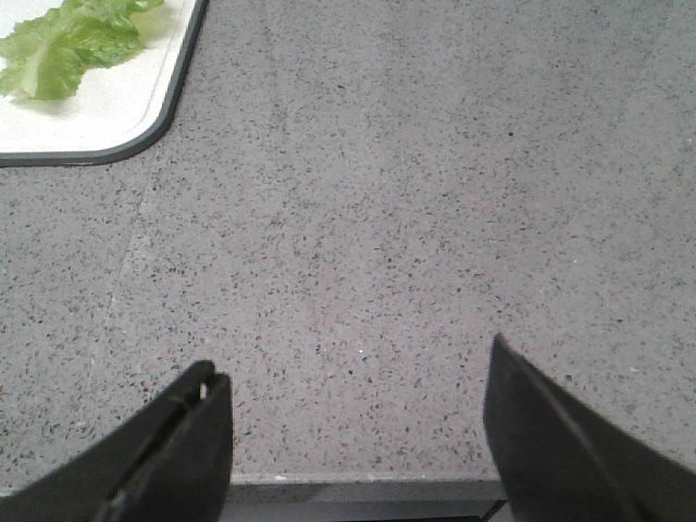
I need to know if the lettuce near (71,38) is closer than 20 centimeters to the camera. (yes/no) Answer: no
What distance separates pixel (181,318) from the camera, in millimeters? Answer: roughly 280 millimeters
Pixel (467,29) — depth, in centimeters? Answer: roughly 43.3 centimeters
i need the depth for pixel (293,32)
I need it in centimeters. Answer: roughly 43.9 centimeters
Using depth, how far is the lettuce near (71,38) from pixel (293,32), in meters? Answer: roughly 0.168 meters
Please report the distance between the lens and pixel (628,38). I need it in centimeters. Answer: roughly 42.0 centimeters
